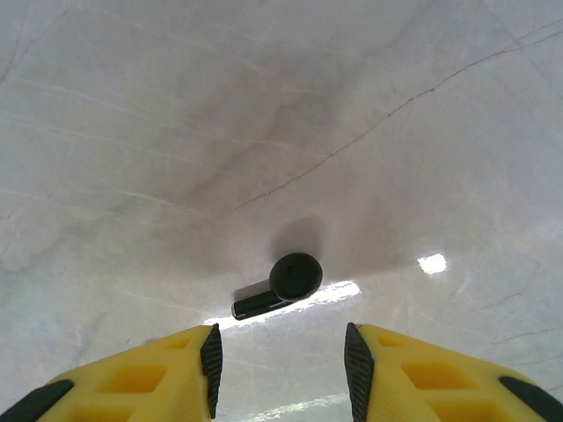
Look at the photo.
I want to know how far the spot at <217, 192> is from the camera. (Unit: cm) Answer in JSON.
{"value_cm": 10.0}
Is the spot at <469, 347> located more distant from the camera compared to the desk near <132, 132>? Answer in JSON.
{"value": true}
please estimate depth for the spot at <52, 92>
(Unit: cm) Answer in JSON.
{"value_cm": 9.2}
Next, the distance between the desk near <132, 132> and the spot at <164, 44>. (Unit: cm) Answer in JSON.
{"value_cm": 2.5}
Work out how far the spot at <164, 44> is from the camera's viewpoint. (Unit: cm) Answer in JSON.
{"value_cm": 8.7}
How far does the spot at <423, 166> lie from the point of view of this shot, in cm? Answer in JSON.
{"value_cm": 9.7}
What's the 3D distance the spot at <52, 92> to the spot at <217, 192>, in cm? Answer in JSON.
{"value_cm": 5.1}
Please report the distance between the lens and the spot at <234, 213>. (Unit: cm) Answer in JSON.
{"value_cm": 10.2}
